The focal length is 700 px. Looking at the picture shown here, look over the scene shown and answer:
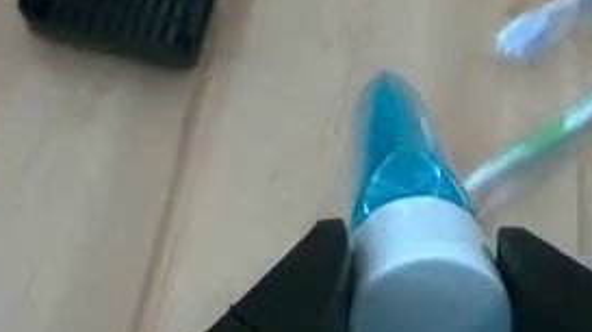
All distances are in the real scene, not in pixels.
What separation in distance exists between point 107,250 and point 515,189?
172 mm

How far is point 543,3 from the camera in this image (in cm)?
35.4

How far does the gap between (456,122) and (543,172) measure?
4.5 cm

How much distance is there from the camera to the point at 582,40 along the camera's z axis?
347 millimetres

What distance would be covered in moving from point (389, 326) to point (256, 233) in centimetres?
19.4

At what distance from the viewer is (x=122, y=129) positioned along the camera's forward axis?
291 millimetres

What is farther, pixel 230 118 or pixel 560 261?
pixel 230 118

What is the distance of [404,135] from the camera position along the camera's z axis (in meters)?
0.128

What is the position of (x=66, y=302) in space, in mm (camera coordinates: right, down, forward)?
(-81, 48, 260)

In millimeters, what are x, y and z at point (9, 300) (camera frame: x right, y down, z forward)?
(-99, 47, 257)

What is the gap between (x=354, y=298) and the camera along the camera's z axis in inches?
3.52

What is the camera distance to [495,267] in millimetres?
90

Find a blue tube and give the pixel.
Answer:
[408,239]

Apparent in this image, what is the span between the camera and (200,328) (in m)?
0.263

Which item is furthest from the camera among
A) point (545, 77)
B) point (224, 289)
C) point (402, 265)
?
point (545, 77)

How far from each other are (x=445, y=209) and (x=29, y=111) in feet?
0.755

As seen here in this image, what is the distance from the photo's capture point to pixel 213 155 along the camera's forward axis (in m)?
0.292
